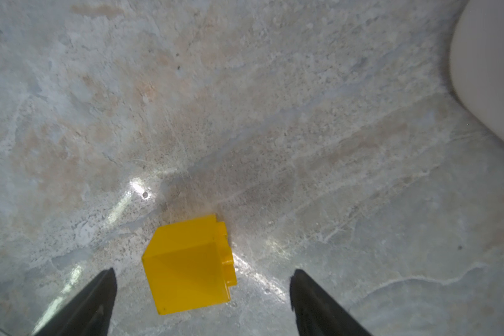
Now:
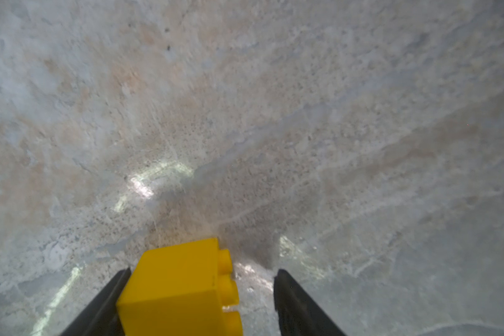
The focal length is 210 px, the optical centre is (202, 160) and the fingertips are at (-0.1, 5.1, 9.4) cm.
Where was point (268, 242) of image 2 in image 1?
[257, 216]
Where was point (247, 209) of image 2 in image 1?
[239, 190]
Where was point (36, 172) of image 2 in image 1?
[71, 164]
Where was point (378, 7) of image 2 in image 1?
[330, 39]
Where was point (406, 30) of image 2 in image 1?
[351, 55]
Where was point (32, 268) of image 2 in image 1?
[64, 244]
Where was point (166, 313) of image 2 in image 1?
[180, 262]
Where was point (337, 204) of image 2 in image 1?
[308, 185]
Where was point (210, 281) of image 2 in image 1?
[211, 236]
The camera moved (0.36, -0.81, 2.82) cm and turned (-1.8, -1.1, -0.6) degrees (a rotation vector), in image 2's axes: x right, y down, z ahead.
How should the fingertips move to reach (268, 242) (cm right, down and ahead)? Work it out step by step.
In image 1: (257, 216)
Lens distortion: small
Without the rotation = (257, 216) rotated by (1.8, 1.1, 0.6) degrees = (260, 210)
Shift in y = 210 - 242 = -32 px
Pixels from centre = 210 - 160 = 50 px
Depth = (focal length * move down - pixels from centre * move ahead) / shift = (210 * (-0.81) - 50 * 2.82) / (-32) = (-170.1 - 141) / (-32) = -311.1 / (-32) = 9.7 cm
Right of the camera: about 3.1 cm
Down from the camera: about 3.5 cm
Offset = (right, down, depth) - fingertips = (3.1, 3.5, 9.7) - (-0.1, 5.1, 9.4) = (3.2, -1.6, 0.3) cm
If I closed now, would that point be between the fingertips? maybe
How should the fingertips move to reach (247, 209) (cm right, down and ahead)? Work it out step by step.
In image 1: (239, 190)
Lens distortion: small
Without the rotation = (239, 190) rotated by (1.8, 1.1, 0.6) degrees = (243, 184)
Shift in y = 184 - 209 = -25 px
Pixels from centre = 184 - 160 = 24 px
Depth = (focal length * move down - pixels from centre * move ahead) / shift = (210 * (-0.81) - 24 * 2.82) / (-25) = (-170.1 - 67.68) / (-25) = -237.78 / (-25) = 9.5 cm
Right of the camera = (x - centre x) * depth / focal length = (247 - 202) * 9.5 / 210 = 2.0 cm
Down from the camera = (y - centre y) * depth / focal length = (209 - 160) * 9.5 / 210 = 2.2 cm
Offset = (right, down, depth) - fingertips = (2.0, 2.2, 9.5) - (-0.1, 5.1, 9.4) = (2.1, -2.9, 0.1) cm
If I closed now, would that point be between the fingertips? no
